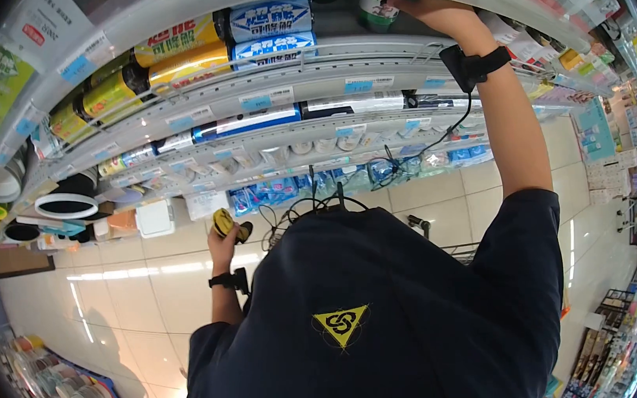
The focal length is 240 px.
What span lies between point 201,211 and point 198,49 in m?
0.974

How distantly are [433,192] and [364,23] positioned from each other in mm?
1404

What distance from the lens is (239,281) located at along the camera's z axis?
55.4cm

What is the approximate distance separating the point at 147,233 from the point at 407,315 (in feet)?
4.167

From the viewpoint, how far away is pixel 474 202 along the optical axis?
5.294 feet

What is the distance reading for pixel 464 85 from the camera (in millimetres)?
271

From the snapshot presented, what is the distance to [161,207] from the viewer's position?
1002mm

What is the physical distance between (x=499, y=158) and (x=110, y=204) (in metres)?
1.370

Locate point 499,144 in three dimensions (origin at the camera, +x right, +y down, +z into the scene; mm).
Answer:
(235, -71, 242)

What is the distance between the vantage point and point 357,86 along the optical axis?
1.114 feet

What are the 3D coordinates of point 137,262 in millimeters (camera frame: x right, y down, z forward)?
(-1435, 505, 1469)

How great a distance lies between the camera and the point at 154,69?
0.837 ft

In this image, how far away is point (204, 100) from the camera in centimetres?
31.4

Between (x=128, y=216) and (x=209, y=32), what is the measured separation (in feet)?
3.928

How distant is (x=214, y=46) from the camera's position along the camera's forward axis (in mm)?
258

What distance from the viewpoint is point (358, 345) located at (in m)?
0.191

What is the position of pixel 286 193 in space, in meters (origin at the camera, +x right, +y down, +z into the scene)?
(-0.167, -0.026, 1.239)
